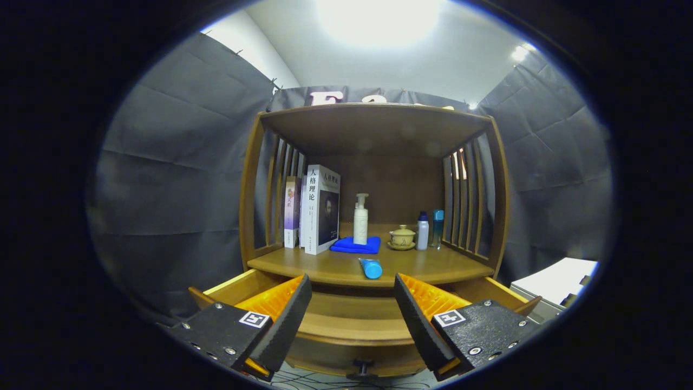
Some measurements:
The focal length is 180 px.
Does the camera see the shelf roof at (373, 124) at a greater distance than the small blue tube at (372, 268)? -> Yes
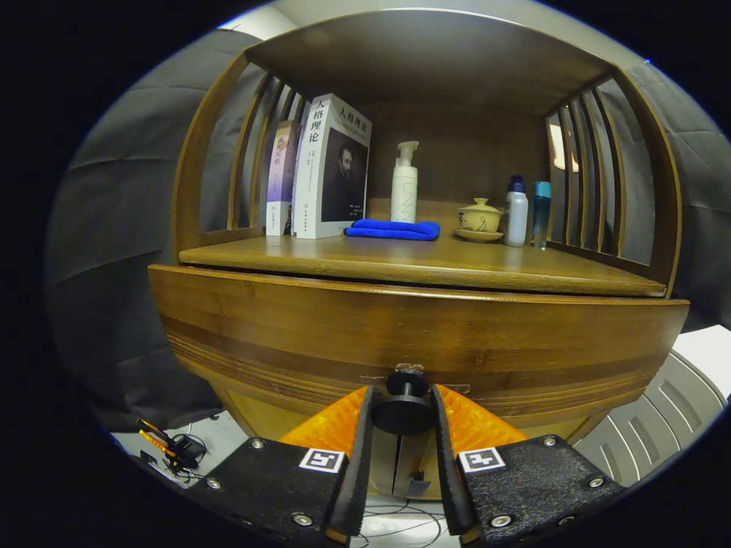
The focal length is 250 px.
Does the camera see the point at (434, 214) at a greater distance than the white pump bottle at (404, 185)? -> Yes
